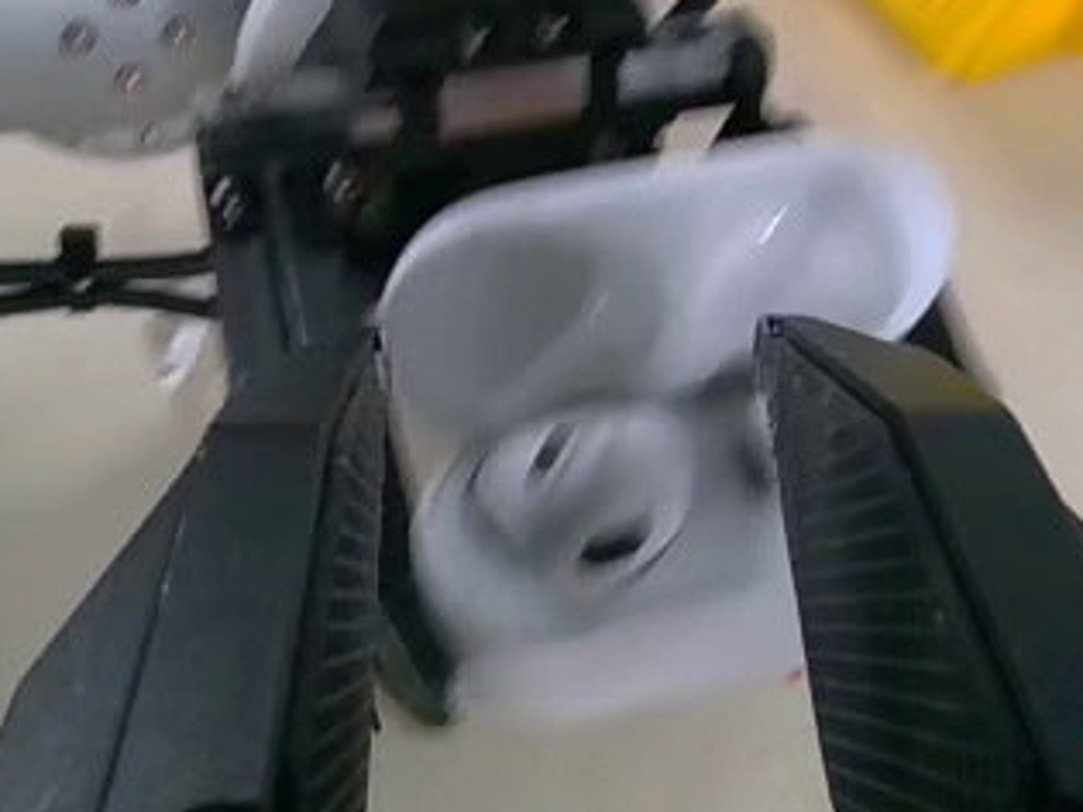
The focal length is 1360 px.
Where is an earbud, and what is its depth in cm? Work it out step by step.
Position in the image: (582, 490)
Edge pixels: (472, 495), (692, 495)
Size in pixels = 692 - 472 = 220 px
Actual size ≈ 2.1 cm
Distance = focal length * actual size / size in pixels = 1360 * 2.1 / 220 = 13.0 cm
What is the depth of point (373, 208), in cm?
17.5
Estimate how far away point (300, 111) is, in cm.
17.2
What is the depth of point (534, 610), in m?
0.13
